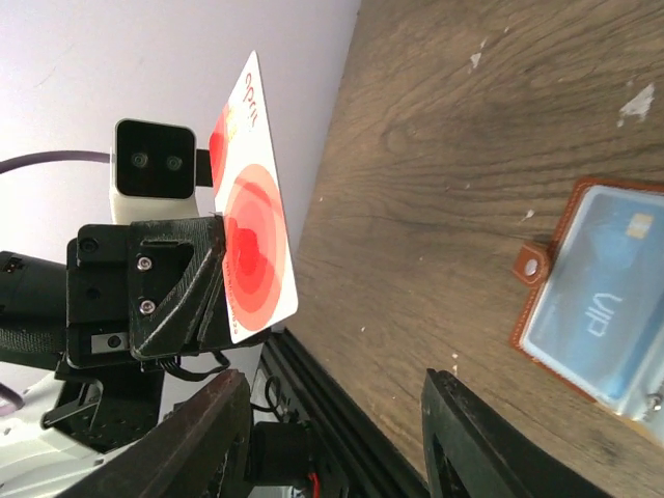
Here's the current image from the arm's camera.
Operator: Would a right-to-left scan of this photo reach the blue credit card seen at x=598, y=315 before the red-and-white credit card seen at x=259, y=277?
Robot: Yes.
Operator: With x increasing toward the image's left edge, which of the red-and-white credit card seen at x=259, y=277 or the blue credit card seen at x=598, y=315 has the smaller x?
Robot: The blue credit card.
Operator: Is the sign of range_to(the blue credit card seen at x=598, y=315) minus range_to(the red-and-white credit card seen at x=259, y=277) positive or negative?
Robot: Positive.
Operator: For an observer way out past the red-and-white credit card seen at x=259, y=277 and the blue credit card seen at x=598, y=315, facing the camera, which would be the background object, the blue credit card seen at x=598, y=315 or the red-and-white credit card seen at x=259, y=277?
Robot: The red-and-white credit card.
